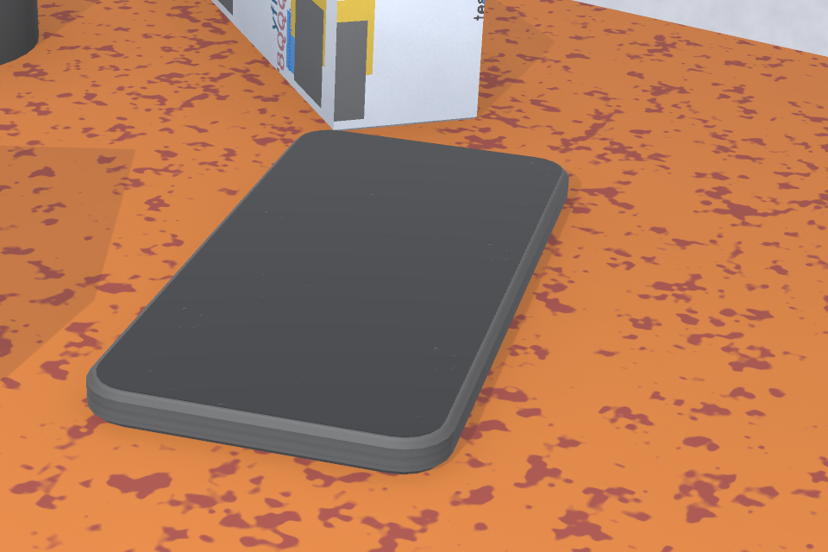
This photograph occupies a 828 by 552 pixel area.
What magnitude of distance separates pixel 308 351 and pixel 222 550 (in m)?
0.063

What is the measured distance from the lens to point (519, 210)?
1.417 ft

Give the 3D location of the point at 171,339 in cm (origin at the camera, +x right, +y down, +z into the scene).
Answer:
(-5.1, 1.3, 36.1)

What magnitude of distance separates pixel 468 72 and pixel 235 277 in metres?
0.142

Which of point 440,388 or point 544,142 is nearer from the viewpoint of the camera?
point 440,388

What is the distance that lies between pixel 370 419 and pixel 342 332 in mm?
37

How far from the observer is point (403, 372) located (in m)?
0.353

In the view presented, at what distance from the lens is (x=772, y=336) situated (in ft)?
1.293

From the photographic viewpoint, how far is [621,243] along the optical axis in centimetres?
43.7

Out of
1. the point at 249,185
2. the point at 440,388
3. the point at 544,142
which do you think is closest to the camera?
the point at 440,388

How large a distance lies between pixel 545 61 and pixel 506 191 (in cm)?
13.4

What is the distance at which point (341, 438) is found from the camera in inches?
13.05

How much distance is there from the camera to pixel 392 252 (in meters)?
0.406

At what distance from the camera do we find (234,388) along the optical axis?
13.54 inches

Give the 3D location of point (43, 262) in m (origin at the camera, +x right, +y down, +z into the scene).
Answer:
(-0.088, -0.003, 0.411)

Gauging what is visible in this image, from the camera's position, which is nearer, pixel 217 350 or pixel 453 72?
pixel 217 350

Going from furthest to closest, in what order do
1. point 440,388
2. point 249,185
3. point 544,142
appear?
point 544,142 > point 249,185 > point 440,388

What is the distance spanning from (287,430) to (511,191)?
0.130 m

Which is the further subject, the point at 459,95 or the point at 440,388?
the point at 459,95

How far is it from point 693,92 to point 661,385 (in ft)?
0.641

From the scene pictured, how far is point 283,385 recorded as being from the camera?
0.346 m

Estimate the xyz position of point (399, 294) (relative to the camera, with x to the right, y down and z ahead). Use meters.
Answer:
(-0.003, 0.004, 0.386)

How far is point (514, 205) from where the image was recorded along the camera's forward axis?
1.426 feet
